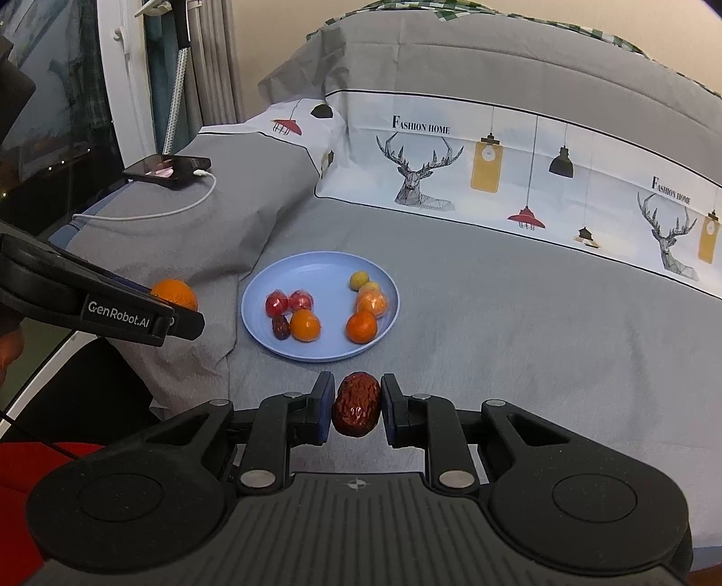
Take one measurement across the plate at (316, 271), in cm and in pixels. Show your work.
True size: about 20.1 cm
Opposite edges: (240, 307), (400, 307)
Size in the image = 400 - 240 = 160 px
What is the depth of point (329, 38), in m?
0.645
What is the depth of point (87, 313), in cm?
10.4
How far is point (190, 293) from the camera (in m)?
0.209
